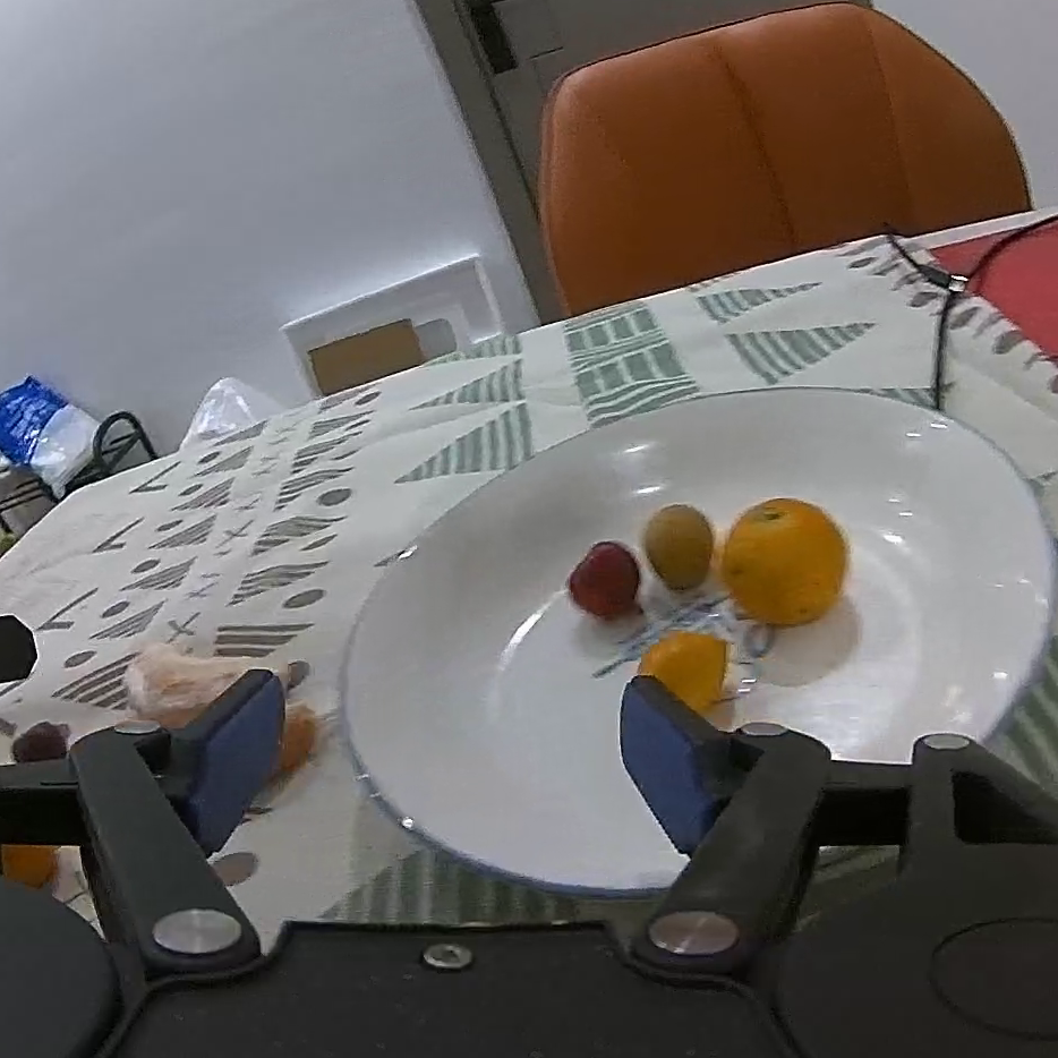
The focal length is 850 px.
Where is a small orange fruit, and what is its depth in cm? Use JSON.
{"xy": [785, 548], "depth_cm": 22.4}
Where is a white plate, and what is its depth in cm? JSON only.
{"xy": [483, 691], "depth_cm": 25.8}
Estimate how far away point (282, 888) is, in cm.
22.6
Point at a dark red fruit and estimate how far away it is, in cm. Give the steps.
Pixel: (603, 585)
Edges: (598, 616), (610, 541)
Apparent span = sqrt((610 - 598)**2 + (616 - 541)**2) = 76 px
Real span ~ 2.5 cm
Depth = focal length * real span / apparent span = 850 * 2.5 / 76 = 28.0 cm
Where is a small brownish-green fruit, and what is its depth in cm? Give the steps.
Pixel: (679, 538)
Edges: (678, 504), (678, 590)
Apparent span = 590 - 504 = 86 px
Real span ~ 2.8 cm
Depth = focal length * real span / apparent span = 850 * 2.8 / 86 = 27.7 cm
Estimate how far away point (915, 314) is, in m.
0.375
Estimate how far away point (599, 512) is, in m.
0.304
